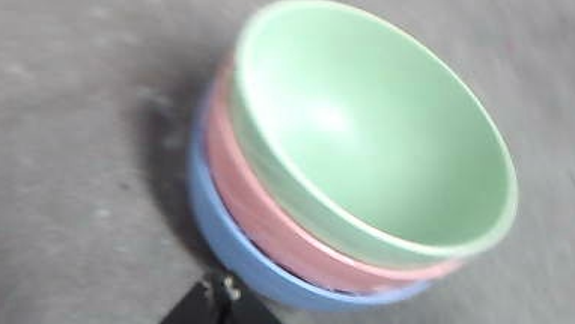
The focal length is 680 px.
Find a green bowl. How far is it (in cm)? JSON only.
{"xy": [365, 136], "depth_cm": 41.0}
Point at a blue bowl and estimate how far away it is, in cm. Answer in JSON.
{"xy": [234, 249], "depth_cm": 32.3}
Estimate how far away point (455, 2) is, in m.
0.604
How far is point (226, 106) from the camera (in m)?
0.301
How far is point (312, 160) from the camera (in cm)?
41.4
